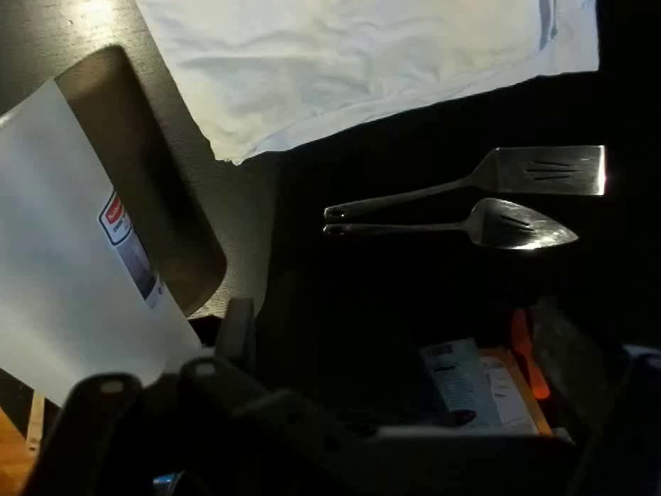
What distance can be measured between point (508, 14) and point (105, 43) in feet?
1.20

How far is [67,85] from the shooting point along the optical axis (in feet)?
1.66

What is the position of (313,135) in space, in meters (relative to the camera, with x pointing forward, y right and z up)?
(0.518, -0.018, 0.111)

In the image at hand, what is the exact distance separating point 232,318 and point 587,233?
0.57 metres

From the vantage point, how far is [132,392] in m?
0.10

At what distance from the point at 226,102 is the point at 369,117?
0.14m

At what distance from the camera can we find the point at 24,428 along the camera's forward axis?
2.612 feet

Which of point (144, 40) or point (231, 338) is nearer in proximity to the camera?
point (231, 338)

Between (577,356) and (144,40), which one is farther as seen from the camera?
(144,40)

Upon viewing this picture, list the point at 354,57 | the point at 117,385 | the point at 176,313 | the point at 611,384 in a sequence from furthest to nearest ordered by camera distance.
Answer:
the point at 176,313 > the point at 354,57 > the point at 611,384 > the point at 117,385

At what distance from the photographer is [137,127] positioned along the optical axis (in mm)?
533

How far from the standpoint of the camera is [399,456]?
0.09 m

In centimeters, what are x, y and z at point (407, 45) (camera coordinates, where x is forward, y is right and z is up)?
(47.0, 6.8, 17.9)

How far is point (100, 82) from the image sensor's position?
50.6 cm

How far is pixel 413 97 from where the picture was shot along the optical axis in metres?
0.50

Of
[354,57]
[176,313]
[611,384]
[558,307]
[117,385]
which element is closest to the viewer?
[117,385]

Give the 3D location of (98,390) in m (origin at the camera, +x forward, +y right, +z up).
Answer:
(0.102, -0.046, -0.029)

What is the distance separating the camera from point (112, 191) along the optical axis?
1.643 feet

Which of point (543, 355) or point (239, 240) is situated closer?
point (543, 355)

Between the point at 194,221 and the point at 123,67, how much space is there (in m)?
0.18

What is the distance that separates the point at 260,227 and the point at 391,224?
151mm

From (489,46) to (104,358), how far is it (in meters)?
0.47

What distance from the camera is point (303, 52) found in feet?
1.55
